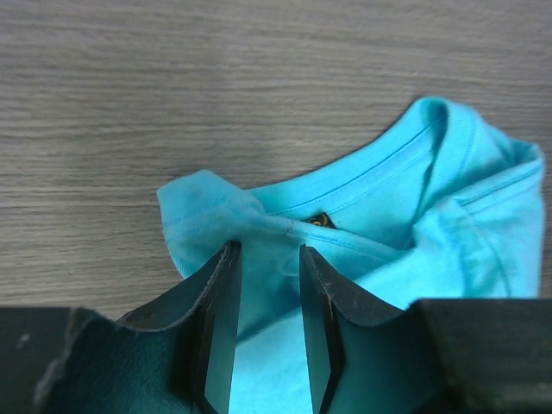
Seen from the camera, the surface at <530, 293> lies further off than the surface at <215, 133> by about two centimetres.
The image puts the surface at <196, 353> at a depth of six centimetres.
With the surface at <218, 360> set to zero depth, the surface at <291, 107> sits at seven centimetres.
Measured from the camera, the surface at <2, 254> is thirteen centimetres away.
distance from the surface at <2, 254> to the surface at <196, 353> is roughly twelve centimetres
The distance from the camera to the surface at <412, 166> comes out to eighteen centimetres.
